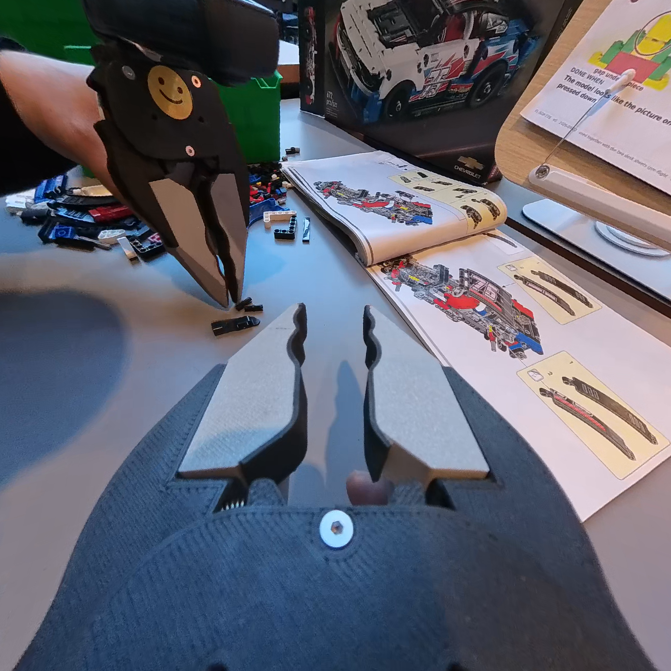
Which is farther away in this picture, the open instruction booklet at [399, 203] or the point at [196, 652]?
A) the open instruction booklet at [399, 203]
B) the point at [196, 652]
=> A
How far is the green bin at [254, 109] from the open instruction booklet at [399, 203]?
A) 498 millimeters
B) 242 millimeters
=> B
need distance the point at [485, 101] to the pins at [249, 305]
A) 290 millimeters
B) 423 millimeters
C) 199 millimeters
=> B
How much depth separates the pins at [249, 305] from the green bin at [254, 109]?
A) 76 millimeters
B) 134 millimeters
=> B
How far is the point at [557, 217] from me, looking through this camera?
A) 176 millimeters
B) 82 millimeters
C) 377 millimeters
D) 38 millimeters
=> C
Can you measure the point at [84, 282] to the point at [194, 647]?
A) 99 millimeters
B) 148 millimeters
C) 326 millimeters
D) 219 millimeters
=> C
